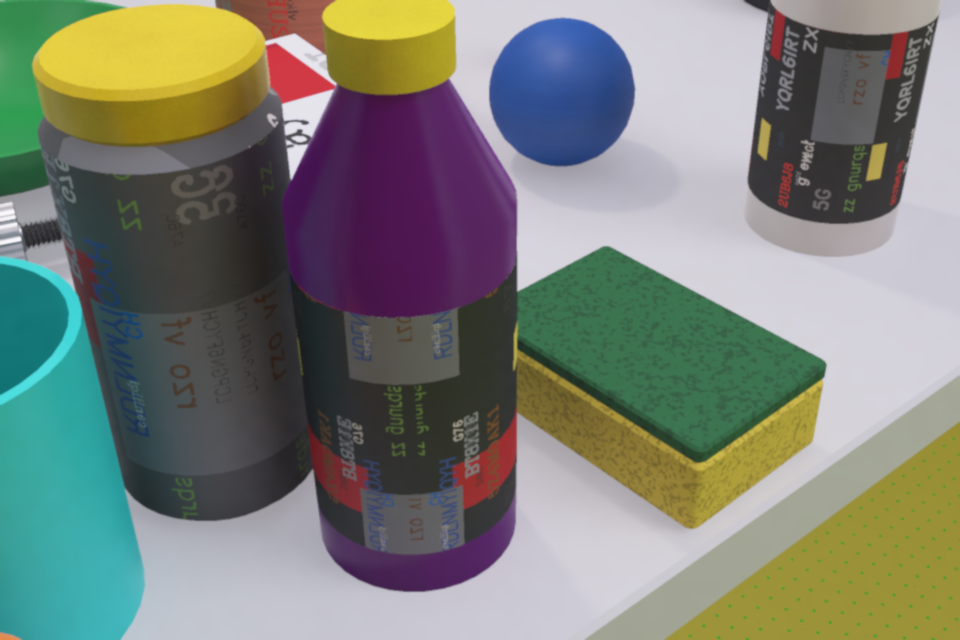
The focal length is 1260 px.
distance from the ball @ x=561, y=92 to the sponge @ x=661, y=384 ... 17.7 centimeters.
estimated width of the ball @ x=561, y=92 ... 6.1 centimeters.
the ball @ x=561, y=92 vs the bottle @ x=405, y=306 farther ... The ball.
